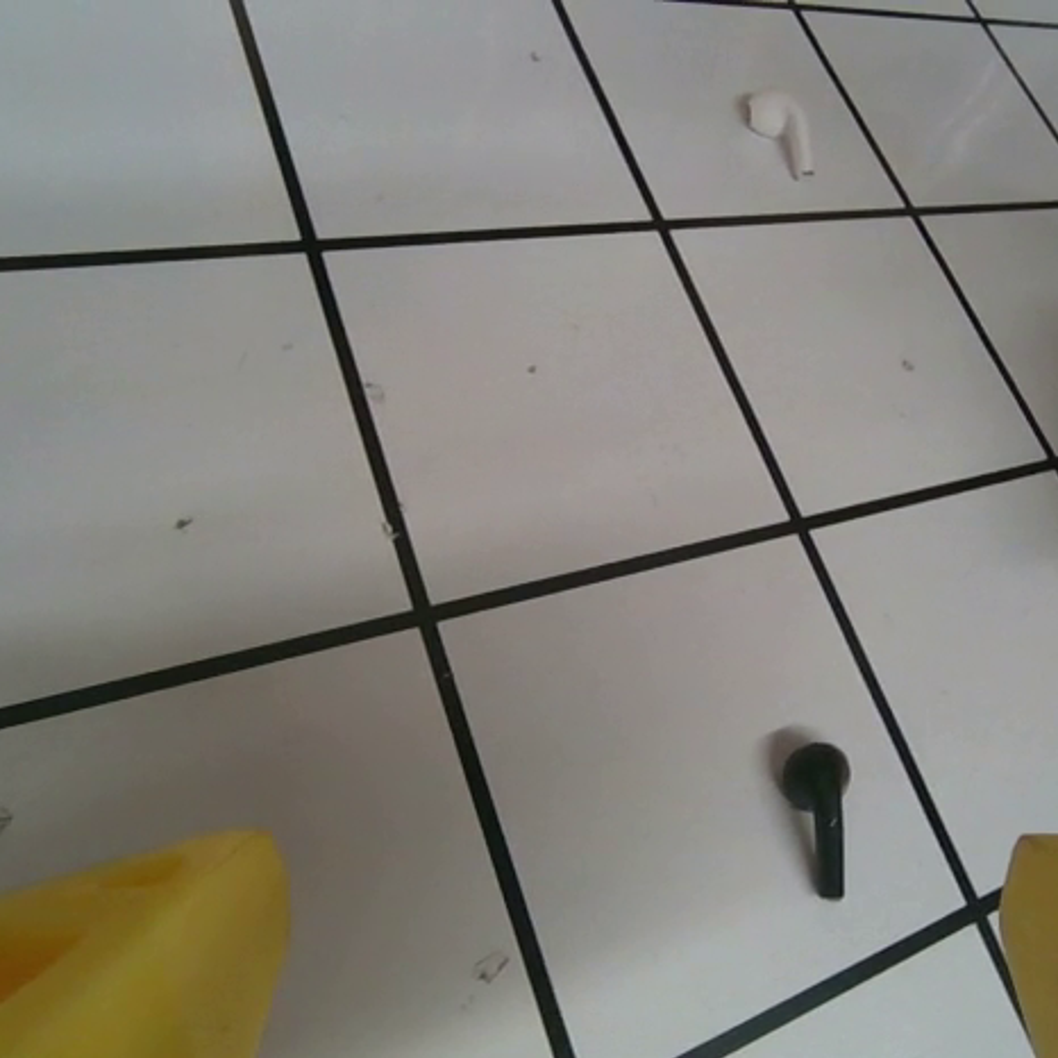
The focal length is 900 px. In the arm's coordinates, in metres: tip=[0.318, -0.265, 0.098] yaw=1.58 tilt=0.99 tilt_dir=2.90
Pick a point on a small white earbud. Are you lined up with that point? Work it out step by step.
Small white earbud: at (775, 114)
Spot straight below the gripper: (476, 940)
Error right in the image ≈ 0.077 m
Error up in the image ≈ 0.257 m
Image right, in the arm's axes = (cos(yaw), sin(yaw)) = (cos(1.58), sin(1.58)) = (-0.009, 1.000)
Image up, in the arm's axes = (-sin(yaw), cos(yaw)) = (-1.000, -0.009)
Move = error right · image right + error up · image up = 0.077 · (-0.009, 1.000) + 0.257 · (-1.000, -0.009) = (-0.258, 0.075) m
New position = tip + move = (0.318, -0.265) + (-0.258, 0.075) = (0.060, -0.190) m
Length of the move = √((-0.258)² + 0.075²) = 0.269 m
Lined up (within 0.02 m)? 0.269 ≥ 0.02, so no
